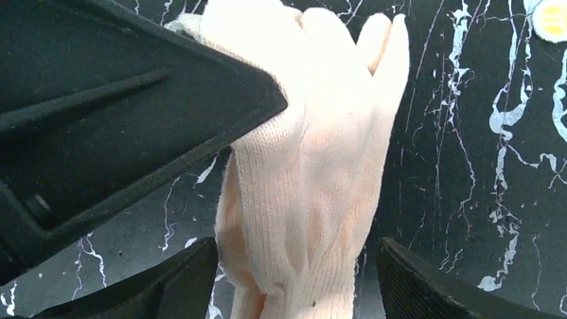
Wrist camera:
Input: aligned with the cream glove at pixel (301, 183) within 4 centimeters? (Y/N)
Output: Y.
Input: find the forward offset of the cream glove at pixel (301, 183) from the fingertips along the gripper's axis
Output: About 0.4 inches.
